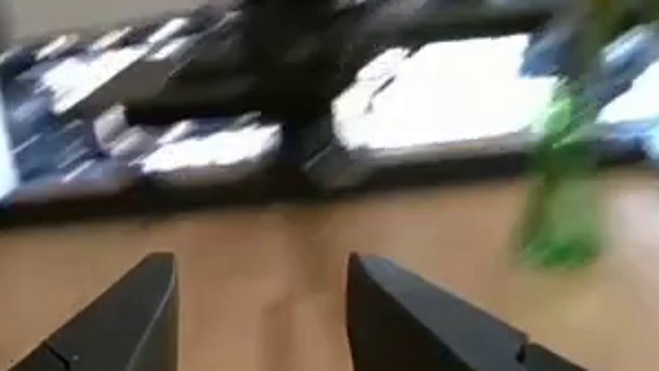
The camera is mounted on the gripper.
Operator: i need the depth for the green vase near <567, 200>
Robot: 606 mm
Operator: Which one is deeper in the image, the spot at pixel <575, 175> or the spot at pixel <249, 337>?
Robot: the spot at pixel <575, 175>
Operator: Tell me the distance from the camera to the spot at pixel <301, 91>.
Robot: 777 mm
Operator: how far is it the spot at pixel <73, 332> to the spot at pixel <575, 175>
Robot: 578 mm
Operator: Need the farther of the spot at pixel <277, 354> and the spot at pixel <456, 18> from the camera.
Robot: the spot at pixel <456, 18>
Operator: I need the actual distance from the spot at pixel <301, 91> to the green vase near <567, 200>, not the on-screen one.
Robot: 297 mm
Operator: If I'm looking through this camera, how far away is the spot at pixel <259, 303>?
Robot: 552 mm
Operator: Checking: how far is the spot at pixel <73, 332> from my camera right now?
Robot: 74 mm
